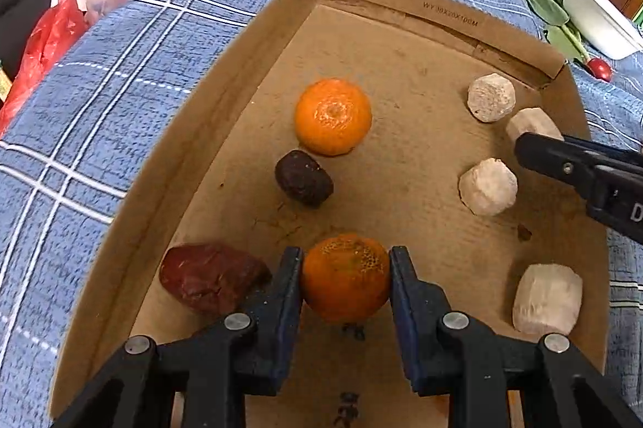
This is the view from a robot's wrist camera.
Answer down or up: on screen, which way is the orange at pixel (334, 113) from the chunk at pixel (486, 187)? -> up
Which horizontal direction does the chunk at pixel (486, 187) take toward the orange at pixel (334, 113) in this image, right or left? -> left
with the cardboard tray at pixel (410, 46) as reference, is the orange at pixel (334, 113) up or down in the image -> down
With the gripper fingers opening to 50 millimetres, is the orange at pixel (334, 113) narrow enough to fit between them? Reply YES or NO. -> YES
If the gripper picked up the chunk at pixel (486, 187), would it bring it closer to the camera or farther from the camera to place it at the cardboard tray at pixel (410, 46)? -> farther
